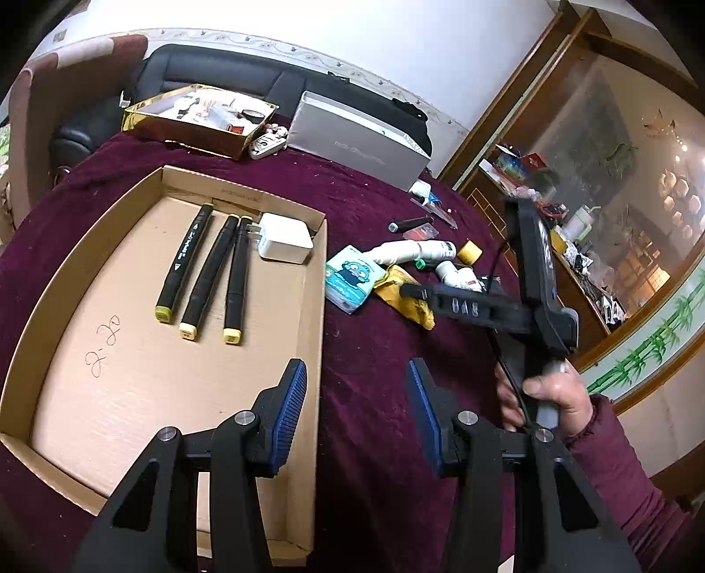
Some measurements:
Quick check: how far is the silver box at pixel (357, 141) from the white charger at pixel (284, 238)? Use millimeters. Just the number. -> 326
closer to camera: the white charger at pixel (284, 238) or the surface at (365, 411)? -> surface at (365, 411)
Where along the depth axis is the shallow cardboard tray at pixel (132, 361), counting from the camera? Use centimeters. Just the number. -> 13.4
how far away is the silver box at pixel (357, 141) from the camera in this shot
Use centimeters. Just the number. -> 45.1
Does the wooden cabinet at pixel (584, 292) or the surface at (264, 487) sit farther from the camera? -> wooden cabinet at pixel (584, 292)
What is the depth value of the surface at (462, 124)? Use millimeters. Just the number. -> 1534
